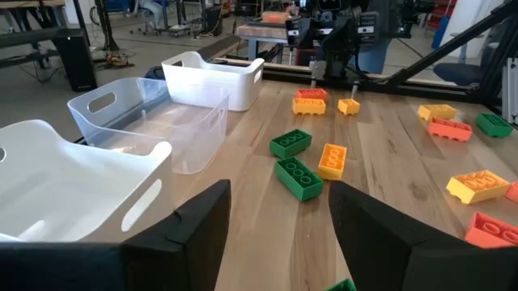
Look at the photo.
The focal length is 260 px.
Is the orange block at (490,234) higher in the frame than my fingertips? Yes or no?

No.

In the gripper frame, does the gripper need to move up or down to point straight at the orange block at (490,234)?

down

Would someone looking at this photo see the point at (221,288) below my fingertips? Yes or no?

Yes.

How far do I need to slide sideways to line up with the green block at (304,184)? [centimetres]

4.2 right

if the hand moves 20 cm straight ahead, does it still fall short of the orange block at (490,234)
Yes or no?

No.

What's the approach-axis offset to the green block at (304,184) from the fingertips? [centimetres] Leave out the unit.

18.6

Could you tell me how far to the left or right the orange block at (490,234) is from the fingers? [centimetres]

22.0 right

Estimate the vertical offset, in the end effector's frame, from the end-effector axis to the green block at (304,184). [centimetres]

9.4 down

